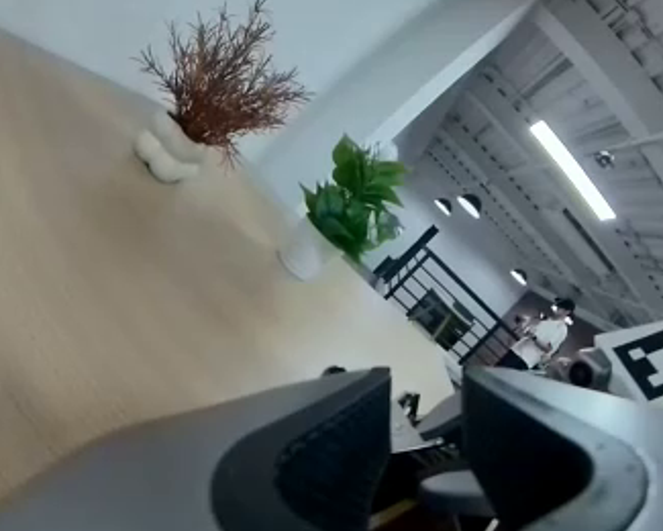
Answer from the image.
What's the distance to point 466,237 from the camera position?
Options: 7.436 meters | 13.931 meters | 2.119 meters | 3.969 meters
3.969 meters
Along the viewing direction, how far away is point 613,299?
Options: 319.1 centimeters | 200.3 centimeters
319.1 centimeters
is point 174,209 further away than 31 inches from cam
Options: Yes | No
No
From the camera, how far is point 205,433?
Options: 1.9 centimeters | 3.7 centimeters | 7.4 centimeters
7.4 centimeters
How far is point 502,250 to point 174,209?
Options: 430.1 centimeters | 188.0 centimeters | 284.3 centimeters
430.1 centimeters
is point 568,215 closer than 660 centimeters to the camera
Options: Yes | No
Yes
